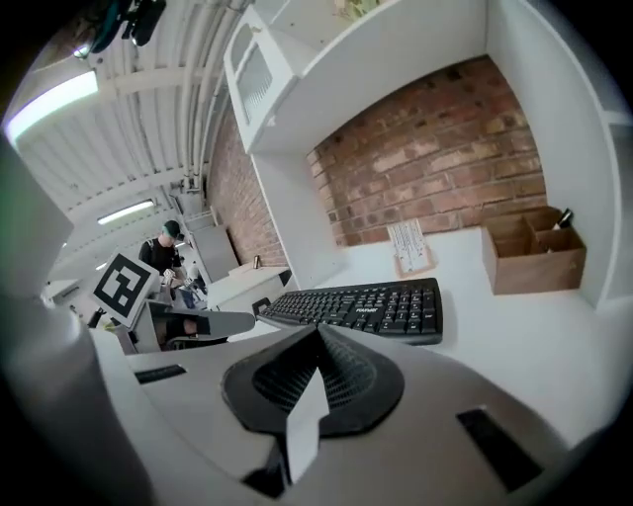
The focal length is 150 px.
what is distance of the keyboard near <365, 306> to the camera 245 mm
